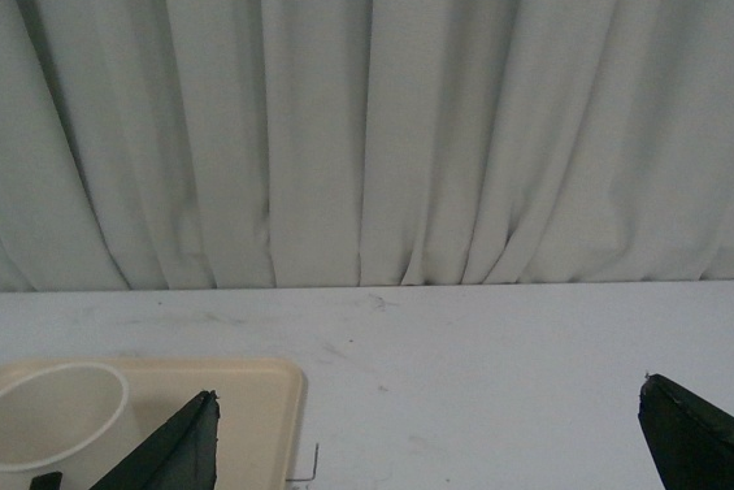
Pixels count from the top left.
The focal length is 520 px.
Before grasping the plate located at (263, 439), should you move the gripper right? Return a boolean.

False

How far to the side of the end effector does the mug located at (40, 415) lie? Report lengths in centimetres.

Left by 24.9 centimetres.

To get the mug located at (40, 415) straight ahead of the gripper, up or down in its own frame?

Down.

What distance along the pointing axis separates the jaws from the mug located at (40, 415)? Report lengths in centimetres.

Around 20.0 centimetres.

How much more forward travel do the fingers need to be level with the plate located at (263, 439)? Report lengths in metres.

Around 0.231 metres.

